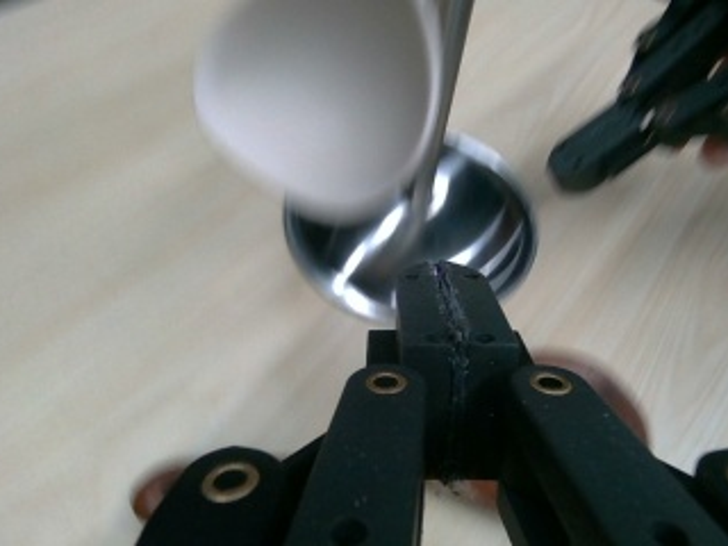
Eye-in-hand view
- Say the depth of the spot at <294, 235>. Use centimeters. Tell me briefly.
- The spot at <294, 235> sits 27.7 centimeters from the camera.
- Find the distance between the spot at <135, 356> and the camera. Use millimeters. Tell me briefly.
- The spot at <135, 356> has a depth from the camera of 237 millimeters.
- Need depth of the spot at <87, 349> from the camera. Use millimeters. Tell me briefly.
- From the viewpoint of this photo, the spot at <87, 349> is 238 millimeters away.
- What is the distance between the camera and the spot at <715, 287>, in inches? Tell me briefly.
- The spot at <715, 287> lies at roughly 10.8 inches from the camera.
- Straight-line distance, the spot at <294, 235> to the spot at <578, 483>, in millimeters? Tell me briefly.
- The distance from the spot at <294, 235> to the spot at <578, 483> is 237 millimeters.
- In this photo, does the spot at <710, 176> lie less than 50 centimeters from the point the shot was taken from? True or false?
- true
